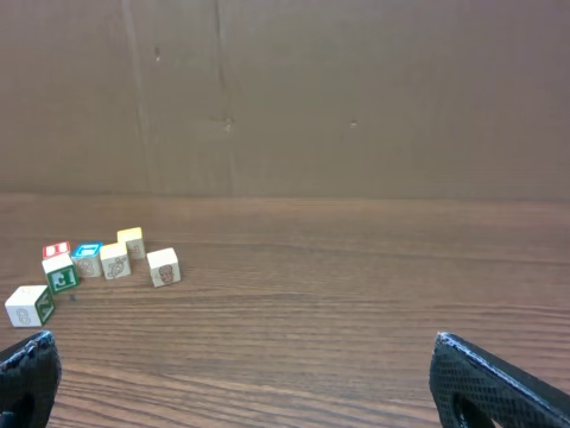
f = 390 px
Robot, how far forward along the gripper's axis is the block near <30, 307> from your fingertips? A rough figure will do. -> The block near <30, 307> is 23 cm ahead.
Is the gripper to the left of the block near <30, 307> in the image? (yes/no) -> No.
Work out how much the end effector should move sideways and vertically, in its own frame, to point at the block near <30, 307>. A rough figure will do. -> The gripper should go 21 cm to the left and 17 cm down.
